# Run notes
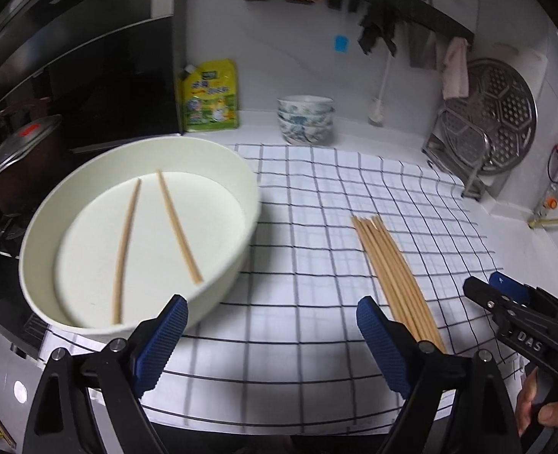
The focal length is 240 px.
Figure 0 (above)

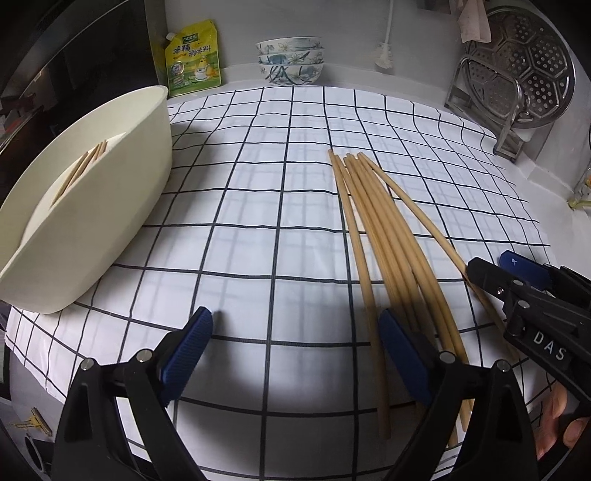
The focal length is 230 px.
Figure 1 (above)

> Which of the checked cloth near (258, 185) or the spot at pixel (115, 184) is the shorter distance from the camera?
the spot at pixel (115, 184)
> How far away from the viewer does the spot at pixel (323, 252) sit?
approximately 14.6 cm
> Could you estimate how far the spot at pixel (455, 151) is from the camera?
approximately 24.3 cm
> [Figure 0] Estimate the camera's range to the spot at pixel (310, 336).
approximately 20.1 cm
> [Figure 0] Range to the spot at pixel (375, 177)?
approximately 41.4 cm
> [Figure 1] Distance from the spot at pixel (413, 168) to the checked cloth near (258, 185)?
approximately 16.2 cm
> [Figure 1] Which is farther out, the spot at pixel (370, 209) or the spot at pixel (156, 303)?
the spot at pixel (370, 209)
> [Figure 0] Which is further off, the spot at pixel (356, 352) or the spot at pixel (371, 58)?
the spot at pixel (371, 58)
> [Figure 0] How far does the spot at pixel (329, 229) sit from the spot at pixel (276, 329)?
approximately 15.3 cm
